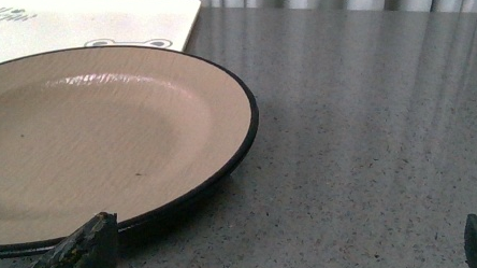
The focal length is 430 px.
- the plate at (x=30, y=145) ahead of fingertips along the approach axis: 0.168 metres
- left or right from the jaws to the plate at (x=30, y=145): left
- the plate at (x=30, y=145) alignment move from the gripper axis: left 0.156 metres, then down 0.084 metres
